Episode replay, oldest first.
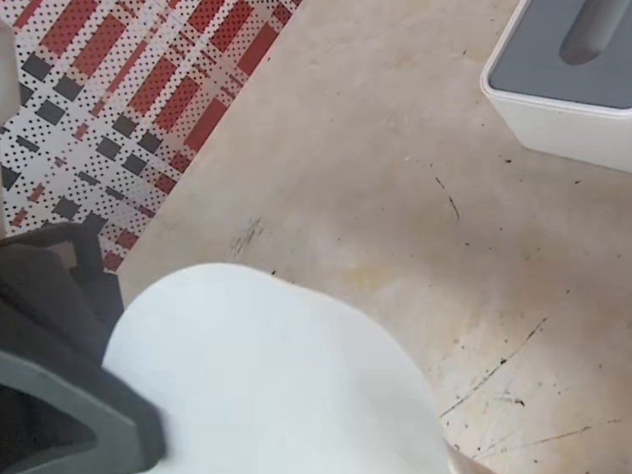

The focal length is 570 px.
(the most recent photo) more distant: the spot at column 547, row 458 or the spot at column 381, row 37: the spot at column 381, row 37
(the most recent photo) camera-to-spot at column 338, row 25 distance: 63.8cm
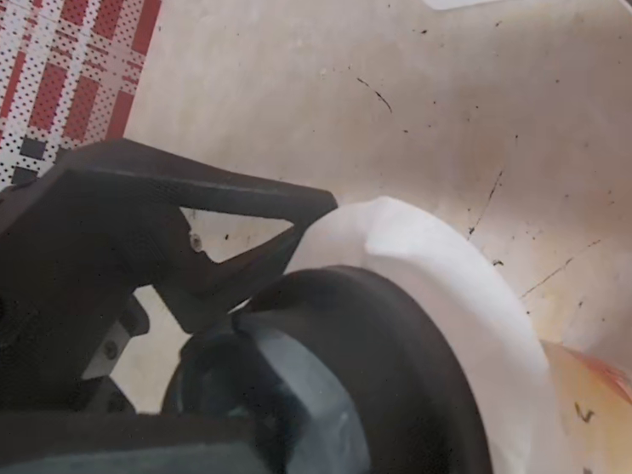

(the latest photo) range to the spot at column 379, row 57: 39.7cm
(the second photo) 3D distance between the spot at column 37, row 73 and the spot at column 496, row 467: 70.1cm
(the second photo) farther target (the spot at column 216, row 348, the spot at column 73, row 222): the spot at column 73, row 222
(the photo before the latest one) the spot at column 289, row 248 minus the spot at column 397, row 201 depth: 6.9cm
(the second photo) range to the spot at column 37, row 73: 68.6cm
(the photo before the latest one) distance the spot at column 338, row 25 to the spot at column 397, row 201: 27.1cm
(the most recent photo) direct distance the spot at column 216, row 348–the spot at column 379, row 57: 31.3cm
